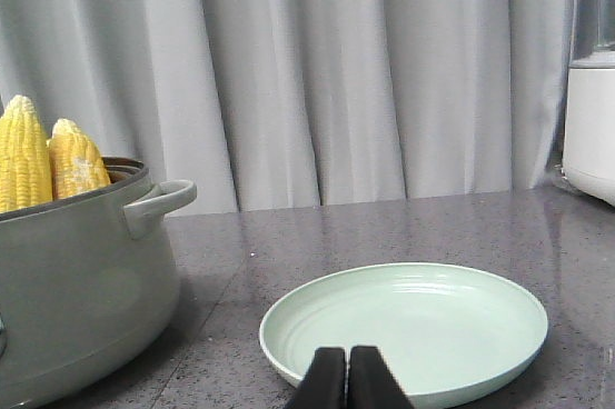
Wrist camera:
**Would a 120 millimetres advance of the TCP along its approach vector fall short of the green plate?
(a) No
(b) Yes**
b

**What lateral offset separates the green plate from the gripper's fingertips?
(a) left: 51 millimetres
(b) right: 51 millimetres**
b

